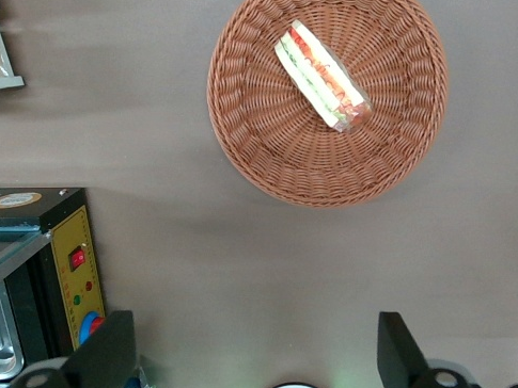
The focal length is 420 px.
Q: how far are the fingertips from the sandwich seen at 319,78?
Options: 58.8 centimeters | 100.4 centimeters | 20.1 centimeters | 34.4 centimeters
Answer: 34.4 centimeters
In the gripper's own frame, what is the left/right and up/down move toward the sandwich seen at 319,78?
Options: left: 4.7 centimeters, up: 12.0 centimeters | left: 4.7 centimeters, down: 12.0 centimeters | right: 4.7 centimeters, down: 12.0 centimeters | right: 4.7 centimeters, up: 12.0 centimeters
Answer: right: 4.7 centimeters, up: 12.0 centimeters
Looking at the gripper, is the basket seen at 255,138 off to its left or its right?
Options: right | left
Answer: left
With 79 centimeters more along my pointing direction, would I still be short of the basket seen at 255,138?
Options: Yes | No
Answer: No
